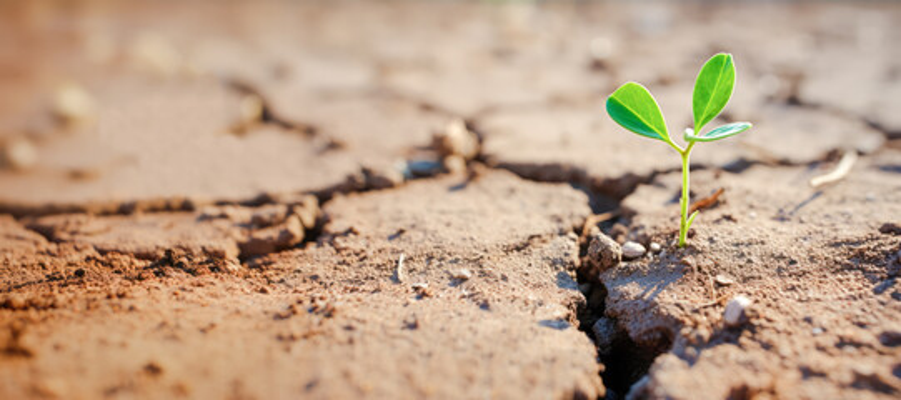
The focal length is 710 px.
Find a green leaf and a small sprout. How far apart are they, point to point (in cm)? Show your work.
Green leaf: at (713, 89), depth ≈ 22.7 cm
Small sprout: at (703, 107), depth ≈ 22.9 cm
Gap across the image ≈ 0.6 cm
Depth gap = 22.9 − 22.7 = 0.2 cm
Straight-line distance = √(gap across the image² + depth gap²) = √(0.6² + 0.2²) = 0.6 cm
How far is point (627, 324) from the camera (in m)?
0.227
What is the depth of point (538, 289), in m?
0.240
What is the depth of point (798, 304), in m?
0.217
